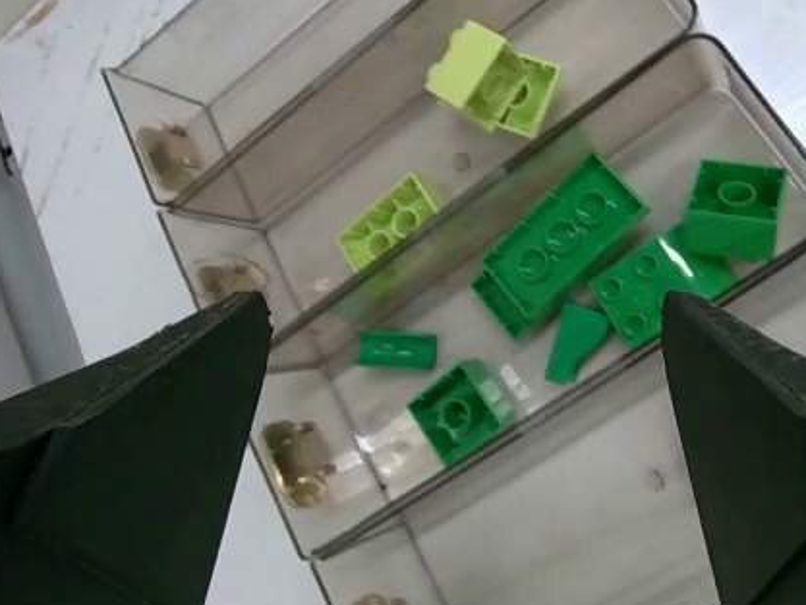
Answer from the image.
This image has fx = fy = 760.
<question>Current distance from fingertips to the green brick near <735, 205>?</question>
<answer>roughly 15.2 centimeters</answer>
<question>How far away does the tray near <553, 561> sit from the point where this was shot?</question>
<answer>roughly 30.6 centimeters</answer>
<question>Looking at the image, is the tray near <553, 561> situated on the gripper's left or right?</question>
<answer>right</answer>
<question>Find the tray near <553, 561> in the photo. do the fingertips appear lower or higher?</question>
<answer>higher</answer>
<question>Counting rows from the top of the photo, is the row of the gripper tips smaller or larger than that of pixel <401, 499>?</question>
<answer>smaller</answer>
